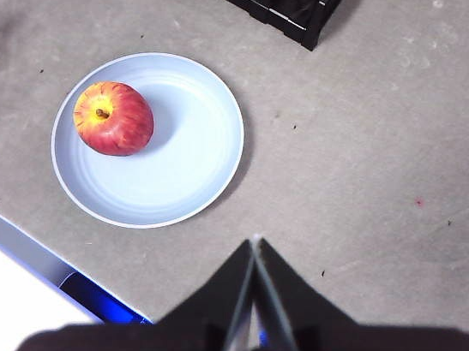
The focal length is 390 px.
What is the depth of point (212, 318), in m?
0.080
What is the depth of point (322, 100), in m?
0.456
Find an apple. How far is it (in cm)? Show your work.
Location: (112, 117)
Edges: (114, 82), (114, 155)
Span in pixels = 155 - 82 = 73 px
True span ~ 7.0 cm
Distance from the camera = focal length * true span / span in pixels = 390 * 7.0 / 73 = 37.4 cm
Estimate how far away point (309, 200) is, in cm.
42.1
